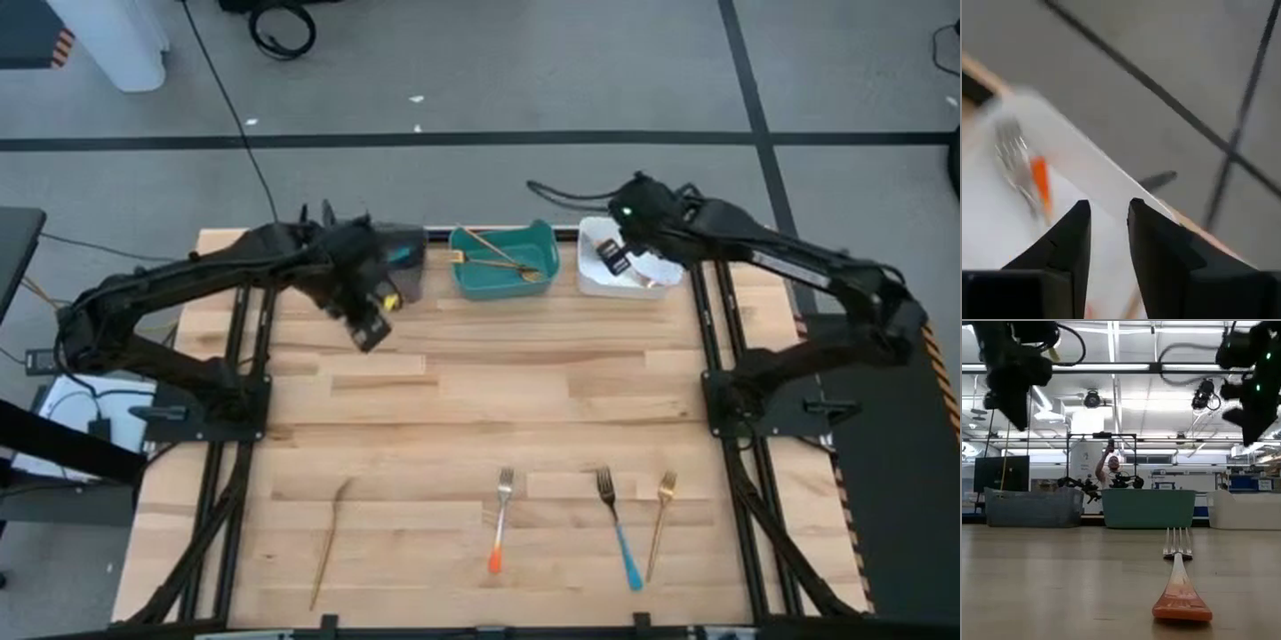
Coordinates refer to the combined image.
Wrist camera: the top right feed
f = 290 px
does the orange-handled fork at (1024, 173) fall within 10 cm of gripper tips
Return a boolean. false
